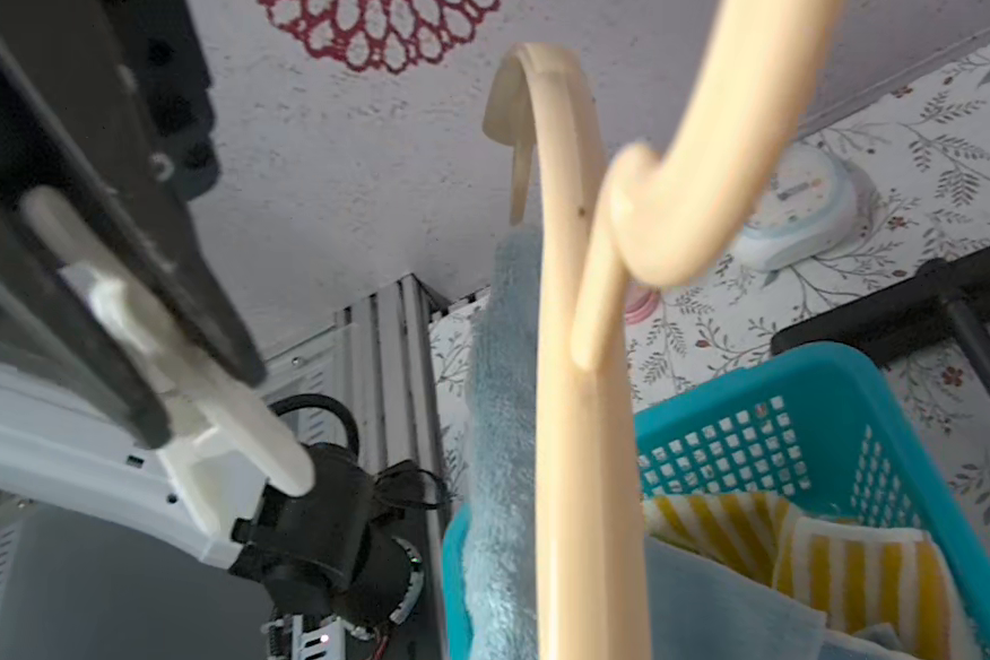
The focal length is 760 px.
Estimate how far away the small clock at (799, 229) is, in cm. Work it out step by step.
Real span ≈ 9.4 cm
Endpoints: (778, 268), (839, 161)
Span in pixels = √((839 - 778)² + (268 - 161)²) = 123 px
Distance = focal length · real span / span in pixels = 760 · 9.4 / 123 = 58.1 cm
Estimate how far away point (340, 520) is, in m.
0.469
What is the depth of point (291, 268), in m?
0.726
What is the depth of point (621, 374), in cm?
10.5
